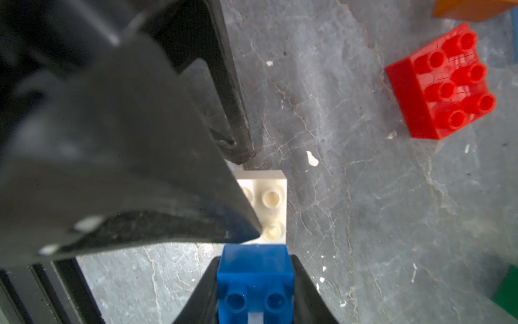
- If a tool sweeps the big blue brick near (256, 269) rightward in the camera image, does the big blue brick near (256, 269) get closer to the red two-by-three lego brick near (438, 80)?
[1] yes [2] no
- [1] yes
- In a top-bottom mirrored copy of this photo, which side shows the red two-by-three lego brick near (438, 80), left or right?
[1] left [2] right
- [2] right
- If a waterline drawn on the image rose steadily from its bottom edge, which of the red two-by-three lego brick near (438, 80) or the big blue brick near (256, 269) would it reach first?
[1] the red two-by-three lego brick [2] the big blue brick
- [2] the big blue brick
